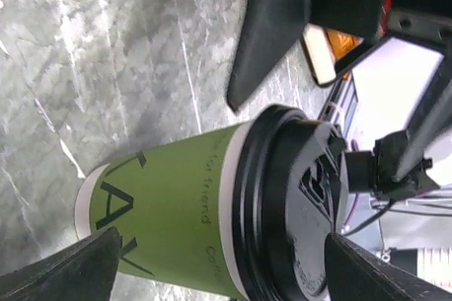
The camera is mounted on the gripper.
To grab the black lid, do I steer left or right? right
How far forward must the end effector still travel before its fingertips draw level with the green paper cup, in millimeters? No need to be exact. 14
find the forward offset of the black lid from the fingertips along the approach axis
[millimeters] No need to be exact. 12
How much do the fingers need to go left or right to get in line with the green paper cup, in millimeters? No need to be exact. left by 13
